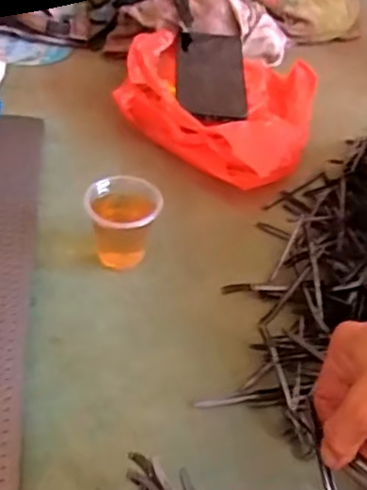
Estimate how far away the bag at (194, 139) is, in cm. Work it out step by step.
Opposite edges: (113, 90), (309, 135)
Real size ≈ 21.9 cm
Apparent size = sqrt((309 - 113)^2 + (135 - 90)^2) = 201 px
Focal length ≈ 650 px
Depth = focal length * real size / apparent size = 650 * 21.9 / 201 = 70.8 cm
